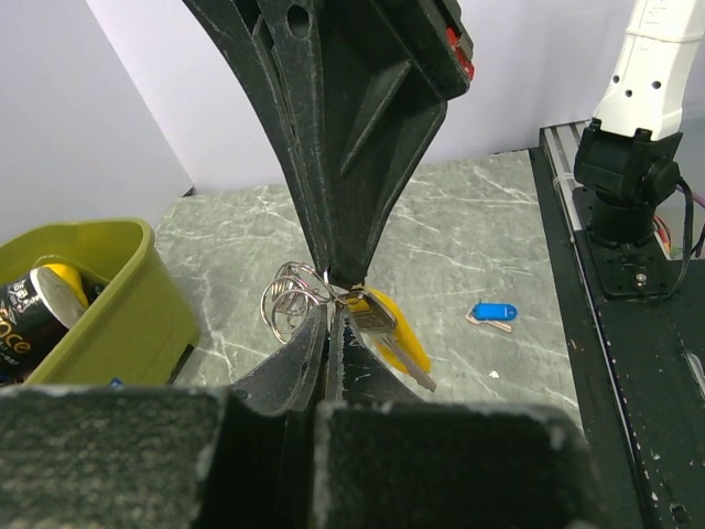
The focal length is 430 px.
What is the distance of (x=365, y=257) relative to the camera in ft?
0.47

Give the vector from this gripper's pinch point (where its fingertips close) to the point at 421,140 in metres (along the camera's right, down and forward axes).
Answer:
(0.032, -0.065, 0.011)

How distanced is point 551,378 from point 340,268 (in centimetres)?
35.6

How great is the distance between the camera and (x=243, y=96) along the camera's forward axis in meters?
0.78

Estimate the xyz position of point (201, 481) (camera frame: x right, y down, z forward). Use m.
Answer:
(-0.011, 0.016, 0.032)

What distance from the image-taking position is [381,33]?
140 mm

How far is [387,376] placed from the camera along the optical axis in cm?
8.8

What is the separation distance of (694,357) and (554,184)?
1.041 feet

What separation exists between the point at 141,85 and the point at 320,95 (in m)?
0.83

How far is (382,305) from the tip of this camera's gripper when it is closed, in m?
0.02

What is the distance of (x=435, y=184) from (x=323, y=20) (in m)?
0.60

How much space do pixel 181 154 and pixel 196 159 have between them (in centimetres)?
3.3

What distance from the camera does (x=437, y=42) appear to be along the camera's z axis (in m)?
0.14

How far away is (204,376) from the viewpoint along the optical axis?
0.54m

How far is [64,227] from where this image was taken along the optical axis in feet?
1.87

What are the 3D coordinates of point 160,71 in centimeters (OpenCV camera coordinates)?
(-34.7, -35.7, 77.7)

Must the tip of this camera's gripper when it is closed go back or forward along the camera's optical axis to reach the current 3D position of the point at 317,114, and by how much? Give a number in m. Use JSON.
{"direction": "back", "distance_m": 0.022}

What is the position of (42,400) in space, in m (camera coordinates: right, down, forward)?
(-0.024, 0.010, 0.034)

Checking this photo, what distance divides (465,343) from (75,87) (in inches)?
28.23

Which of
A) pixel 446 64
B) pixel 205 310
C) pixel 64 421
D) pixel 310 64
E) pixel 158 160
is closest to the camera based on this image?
pixel 64 421

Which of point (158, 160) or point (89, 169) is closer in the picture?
point (89, 169)

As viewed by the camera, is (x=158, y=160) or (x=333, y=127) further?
(x=158, y=160)

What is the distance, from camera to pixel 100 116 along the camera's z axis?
0.74 m

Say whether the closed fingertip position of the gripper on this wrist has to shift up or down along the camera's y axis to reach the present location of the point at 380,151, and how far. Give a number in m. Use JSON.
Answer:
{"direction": "up", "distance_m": 0.059}

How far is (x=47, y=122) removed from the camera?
0.65 m

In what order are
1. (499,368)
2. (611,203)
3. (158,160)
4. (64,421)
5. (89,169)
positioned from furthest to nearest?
(158,160)
(89,169)
(611,203)
(499,368)
(64,421)

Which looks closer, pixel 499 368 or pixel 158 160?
pixel 499 368
